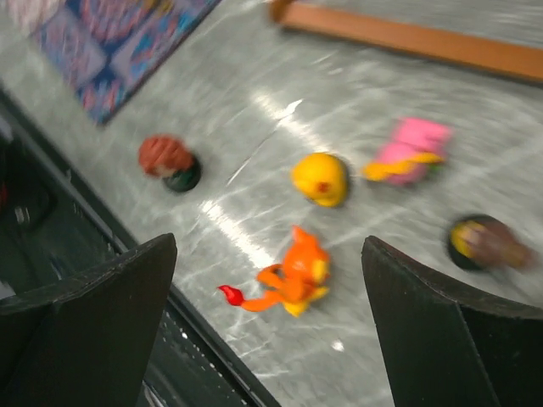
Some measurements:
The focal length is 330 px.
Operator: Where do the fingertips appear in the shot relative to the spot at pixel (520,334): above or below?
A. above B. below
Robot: A
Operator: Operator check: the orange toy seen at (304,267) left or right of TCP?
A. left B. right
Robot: B
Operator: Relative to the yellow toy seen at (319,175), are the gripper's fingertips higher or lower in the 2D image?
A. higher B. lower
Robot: B
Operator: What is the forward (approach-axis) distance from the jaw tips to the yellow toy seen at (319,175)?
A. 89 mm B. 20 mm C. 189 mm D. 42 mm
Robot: A
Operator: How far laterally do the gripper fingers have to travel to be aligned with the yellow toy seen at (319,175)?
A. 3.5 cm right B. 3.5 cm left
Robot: A
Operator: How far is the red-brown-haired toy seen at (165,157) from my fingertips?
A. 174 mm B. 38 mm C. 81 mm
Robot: A
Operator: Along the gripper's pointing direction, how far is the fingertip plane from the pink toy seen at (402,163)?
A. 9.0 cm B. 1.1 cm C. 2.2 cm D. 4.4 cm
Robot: A
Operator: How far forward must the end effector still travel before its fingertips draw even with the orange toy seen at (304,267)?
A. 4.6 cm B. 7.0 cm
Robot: A
